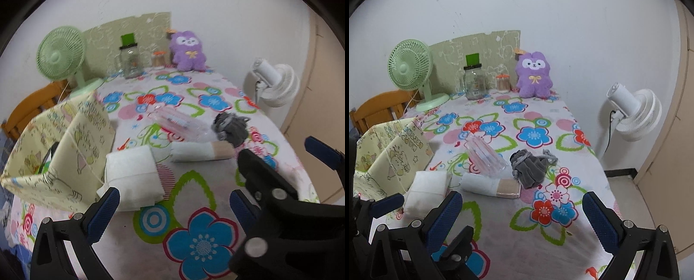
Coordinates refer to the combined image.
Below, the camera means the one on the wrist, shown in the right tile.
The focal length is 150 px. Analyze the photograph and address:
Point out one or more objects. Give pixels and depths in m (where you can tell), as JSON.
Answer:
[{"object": "glass jar", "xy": [474, 81]}, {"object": "wooden chair", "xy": [379, 107]}, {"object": "green desk fan", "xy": [410, 67], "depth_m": 0.361}, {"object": "purple plush", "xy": [533, 75], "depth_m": 0.511}, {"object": "small swab jar", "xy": [503, 83], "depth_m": 0.572}, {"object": "white folded cloth", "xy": [426, 190], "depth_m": 0.183}]

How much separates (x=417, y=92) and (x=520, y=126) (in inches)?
26.29

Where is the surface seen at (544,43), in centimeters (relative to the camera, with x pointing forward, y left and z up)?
(54.1, -10.2, 43.3)

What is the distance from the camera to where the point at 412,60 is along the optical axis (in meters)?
0.352

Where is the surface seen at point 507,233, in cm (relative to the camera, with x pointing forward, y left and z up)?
(15.7, 1.9, -12.0)

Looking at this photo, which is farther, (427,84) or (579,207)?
(427,84)

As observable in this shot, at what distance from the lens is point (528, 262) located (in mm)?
125

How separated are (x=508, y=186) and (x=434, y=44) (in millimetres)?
741

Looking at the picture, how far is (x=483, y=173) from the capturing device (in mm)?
237

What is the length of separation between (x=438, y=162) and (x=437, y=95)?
49.0 cm

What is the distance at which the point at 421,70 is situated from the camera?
0.393 meters

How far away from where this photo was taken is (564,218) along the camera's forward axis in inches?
6.81

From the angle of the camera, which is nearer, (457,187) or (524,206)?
(524,206)

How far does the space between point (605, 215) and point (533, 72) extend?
53.7 cm

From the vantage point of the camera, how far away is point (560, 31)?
502 mm

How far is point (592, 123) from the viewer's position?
30.40 inches

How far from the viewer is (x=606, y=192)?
0.202m

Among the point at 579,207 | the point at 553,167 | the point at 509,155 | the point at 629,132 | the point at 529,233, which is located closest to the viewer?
the point at 529,233
